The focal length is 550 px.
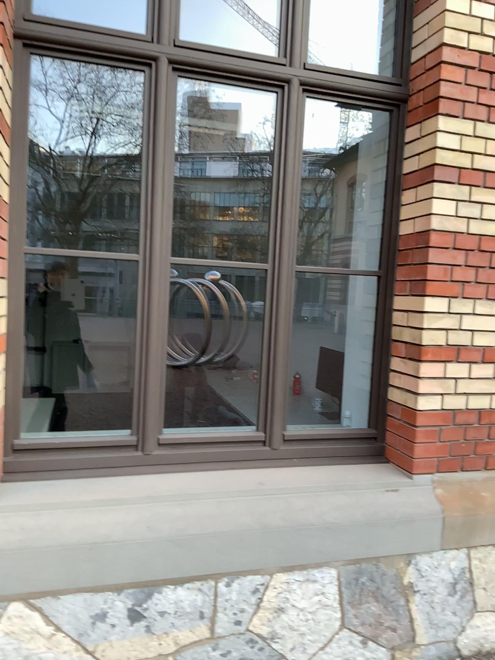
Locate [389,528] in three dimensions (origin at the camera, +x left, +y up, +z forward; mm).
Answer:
(-601, -865, 2305)

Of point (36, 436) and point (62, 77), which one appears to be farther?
point (62, 77)

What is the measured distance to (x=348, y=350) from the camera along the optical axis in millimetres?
2957

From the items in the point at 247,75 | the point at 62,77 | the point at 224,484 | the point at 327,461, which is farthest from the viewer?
the point at 62,77

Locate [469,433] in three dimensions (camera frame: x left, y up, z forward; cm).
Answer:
(-101, -50, 248)

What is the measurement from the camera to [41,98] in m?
3.42

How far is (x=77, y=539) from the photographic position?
76.1 inches

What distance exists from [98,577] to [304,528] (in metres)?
0.80

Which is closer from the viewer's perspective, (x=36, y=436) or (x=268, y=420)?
(x=36, y=436)

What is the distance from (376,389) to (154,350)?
3.55 feet

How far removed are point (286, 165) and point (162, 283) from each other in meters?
0.76

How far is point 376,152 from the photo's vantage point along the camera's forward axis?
288cm

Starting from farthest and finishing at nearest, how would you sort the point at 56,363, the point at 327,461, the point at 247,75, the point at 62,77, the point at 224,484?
the point at 56,363, the point at 62,77, the point at 327,461, the point at 247,75, the point at 224,484

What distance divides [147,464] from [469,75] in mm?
2143

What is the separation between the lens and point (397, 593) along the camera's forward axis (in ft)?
7.71

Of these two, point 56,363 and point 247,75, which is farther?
point 56,363

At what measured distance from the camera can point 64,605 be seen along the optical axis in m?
1.94

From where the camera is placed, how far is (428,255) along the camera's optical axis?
243 centimetres

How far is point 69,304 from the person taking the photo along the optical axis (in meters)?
4.57

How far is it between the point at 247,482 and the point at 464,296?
48.2 inches

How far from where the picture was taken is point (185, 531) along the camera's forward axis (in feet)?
6.70

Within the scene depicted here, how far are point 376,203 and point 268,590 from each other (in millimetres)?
1855

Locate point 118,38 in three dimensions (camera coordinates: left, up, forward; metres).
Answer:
(0.50, 1.11, 2.14)
